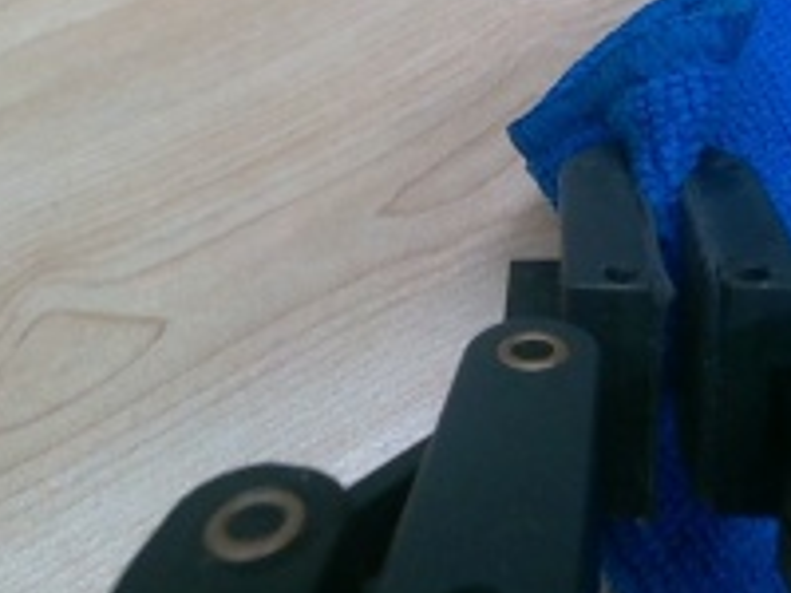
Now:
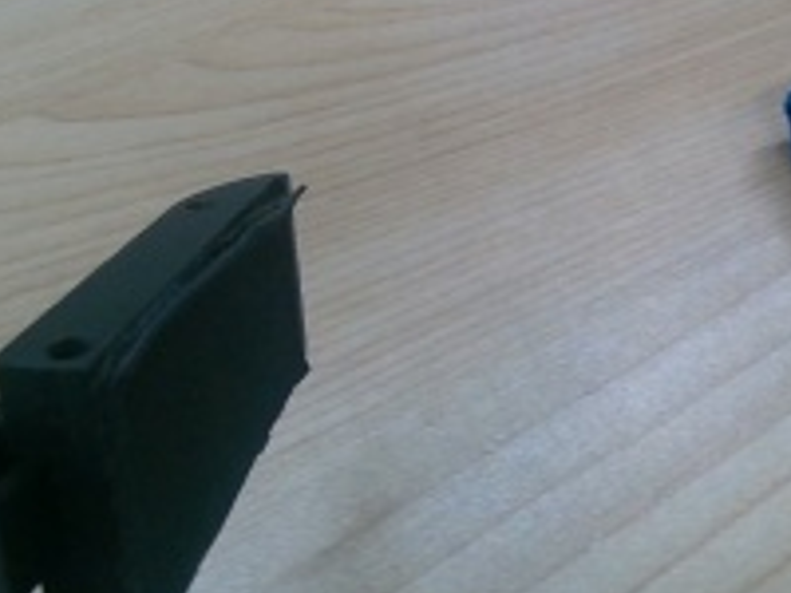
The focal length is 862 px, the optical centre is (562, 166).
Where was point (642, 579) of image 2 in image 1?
out of view
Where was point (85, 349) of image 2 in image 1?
on the gripper
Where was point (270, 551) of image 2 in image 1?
out of view
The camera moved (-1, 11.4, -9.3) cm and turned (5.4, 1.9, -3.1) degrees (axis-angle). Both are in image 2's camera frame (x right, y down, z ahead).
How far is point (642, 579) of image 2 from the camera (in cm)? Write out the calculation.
Same point in image 1: out of view, so can't triangulate
Estimated depth ≈ 13.4 cm
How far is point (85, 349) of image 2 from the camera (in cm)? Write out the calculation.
Same point in image 1: it moves with the camera, so can't triangulate
Estimated depth ≈ 6.6 cm
